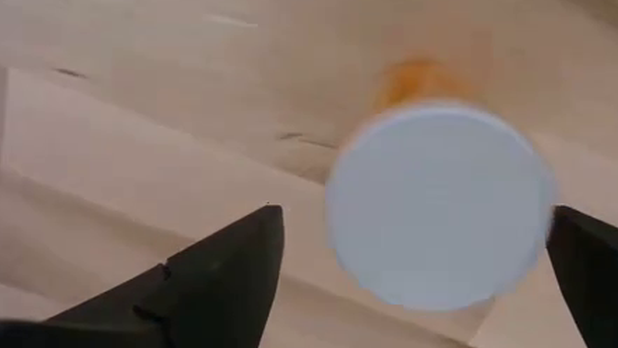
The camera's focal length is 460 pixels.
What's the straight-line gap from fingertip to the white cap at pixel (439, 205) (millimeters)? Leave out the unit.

24

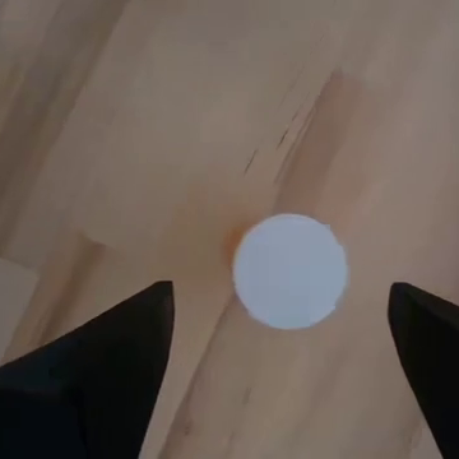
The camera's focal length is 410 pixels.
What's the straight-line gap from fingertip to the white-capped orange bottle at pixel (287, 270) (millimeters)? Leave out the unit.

49

